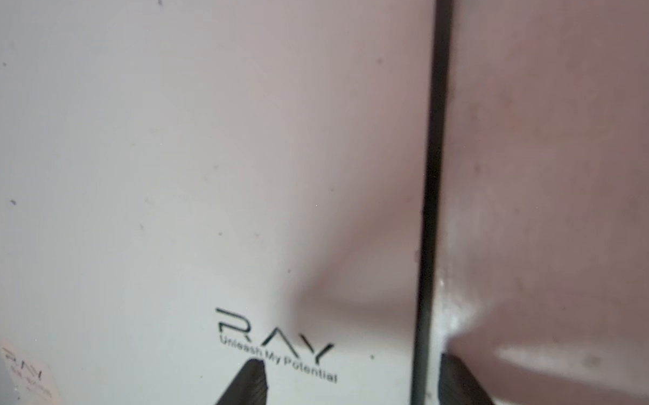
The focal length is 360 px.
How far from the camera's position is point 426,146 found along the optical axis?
0.235ft

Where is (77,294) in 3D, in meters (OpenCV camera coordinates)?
(-0.101, 0.035, 0.160)

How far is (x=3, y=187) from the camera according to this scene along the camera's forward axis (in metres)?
0.16

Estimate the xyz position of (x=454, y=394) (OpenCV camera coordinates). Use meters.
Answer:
(0.029, 0.040, 0.082)

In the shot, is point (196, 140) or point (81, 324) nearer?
point (196, 140)

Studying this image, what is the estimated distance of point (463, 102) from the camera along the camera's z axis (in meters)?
0.07

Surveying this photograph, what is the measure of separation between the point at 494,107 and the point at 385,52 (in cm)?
2.3

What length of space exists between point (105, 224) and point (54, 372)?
12.6cm

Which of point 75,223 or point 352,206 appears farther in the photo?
point 75,223

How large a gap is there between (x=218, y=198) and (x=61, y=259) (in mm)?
96

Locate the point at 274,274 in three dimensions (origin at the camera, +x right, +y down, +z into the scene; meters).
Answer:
(-0.014, 0.018, 0.105)

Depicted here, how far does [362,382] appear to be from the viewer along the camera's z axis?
0.11 meters

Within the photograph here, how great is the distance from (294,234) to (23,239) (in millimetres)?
140

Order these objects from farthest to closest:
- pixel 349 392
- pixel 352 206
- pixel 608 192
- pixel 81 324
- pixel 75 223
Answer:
pixel 81 324 > pixel 75 223 > pixel 349 392 > pixel 352 206 > pixel 608 192

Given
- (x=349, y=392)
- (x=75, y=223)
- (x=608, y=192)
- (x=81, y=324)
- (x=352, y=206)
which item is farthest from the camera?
(x=81, y=324)

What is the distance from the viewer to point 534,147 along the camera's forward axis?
0.206ft

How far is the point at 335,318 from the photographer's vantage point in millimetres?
102

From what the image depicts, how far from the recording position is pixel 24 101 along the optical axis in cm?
12.7

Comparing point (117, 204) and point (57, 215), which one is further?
point (57, 215)

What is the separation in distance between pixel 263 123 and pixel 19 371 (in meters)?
0.25

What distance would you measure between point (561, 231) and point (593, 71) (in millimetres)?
28

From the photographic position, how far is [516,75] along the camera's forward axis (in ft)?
0.20

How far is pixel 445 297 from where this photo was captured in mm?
84
